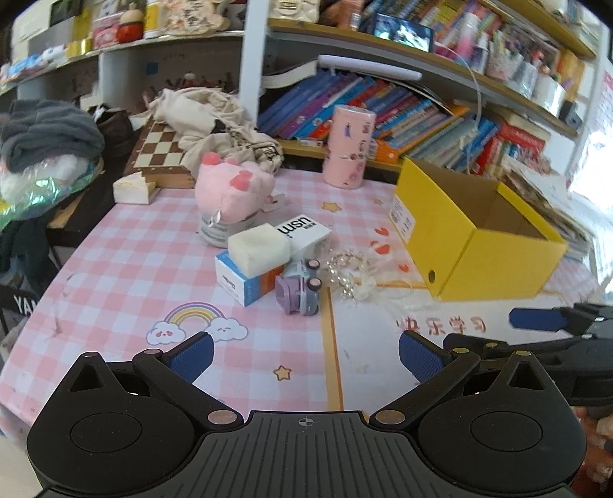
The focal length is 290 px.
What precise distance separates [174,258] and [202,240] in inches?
2.04

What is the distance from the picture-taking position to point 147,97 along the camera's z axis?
0.621 metres

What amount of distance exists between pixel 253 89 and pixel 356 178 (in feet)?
0.955

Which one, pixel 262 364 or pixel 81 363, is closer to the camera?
pixel 81 363

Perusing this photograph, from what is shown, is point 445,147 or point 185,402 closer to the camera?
point 185,402

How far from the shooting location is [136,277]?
31.6cm

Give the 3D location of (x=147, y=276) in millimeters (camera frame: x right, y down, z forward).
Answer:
(-202, 15, 320)

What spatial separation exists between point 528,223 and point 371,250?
0.319m

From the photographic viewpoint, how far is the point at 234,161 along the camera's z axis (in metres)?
0.333

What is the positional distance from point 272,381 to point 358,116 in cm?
47.0

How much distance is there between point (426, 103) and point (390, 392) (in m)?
0.665

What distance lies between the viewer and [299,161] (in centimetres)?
69.2

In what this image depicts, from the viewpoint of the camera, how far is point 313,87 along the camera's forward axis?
583 millimetres

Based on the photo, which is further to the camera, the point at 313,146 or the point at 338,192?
the point at 313,146

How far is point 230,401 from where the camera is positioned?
22.5 centimetres

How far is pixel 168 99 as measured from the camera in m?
0.415

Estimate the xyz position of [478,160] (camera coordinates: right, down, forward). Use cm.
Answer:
(50.3, -30.7, 69.4)

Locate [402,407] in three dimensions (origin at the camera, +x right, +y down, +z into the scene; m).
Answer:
(0.024, 0.036, 0.064)

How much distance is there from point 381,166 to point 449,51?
37.2 cm

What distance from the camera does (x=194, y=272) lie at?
337 millimetres

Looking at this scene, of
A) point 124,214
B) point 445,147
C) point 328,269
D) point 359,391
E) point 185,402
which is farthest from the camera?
point 445,147

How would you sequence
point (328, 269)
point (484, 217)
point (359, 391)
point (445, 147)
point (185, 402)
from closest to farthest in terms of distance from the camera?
1. point (185, 402)
2. point (359, 391)
3. point (328, 269)
4. point (484, 217)
5. point (445, 147)

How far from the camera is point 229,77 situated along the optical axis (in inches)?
25.33
